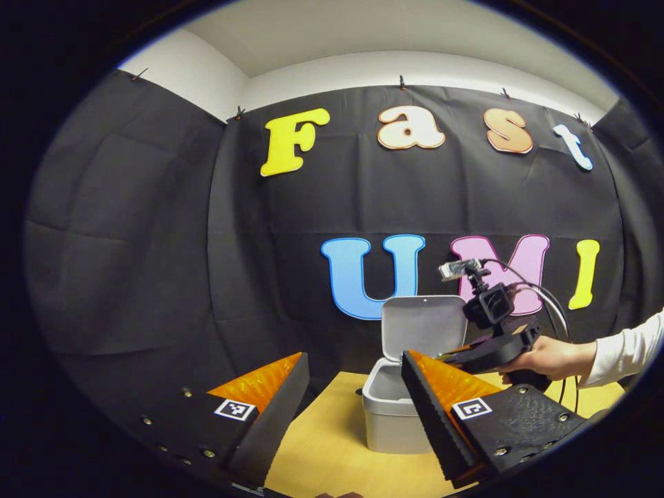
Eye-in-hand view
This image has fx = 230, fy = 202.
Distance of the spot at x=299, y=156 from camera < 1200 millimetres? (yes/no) yes
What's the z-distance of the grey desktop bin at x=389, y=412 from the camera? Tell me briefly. Roughly 286 millimetres from the viewpoint.
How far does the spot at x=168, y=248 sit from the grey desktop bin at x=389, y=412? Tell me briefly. ~790 millimetres
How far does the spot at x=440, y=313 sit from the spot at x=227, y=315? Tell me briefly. Roughly 714 millimetres.
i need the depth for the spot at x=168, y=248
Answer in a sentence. It's roughly 592 millimetres from the lens.
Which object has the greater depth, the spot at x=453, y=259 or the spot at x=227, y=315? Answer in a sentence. That would be the spot at x=227, y=315.
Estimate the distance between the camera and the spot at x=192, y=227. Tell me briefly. About 694 millimetres from the camera.
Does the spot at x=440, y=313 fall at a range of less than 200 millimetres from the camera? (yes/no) no
